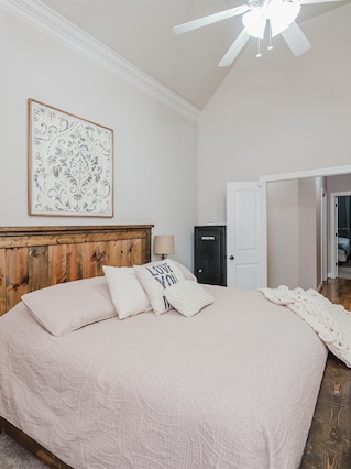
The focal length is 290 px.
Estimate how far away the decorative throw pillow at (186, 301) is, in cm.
214.8
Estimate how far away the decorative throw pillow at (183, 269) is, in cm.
280.1
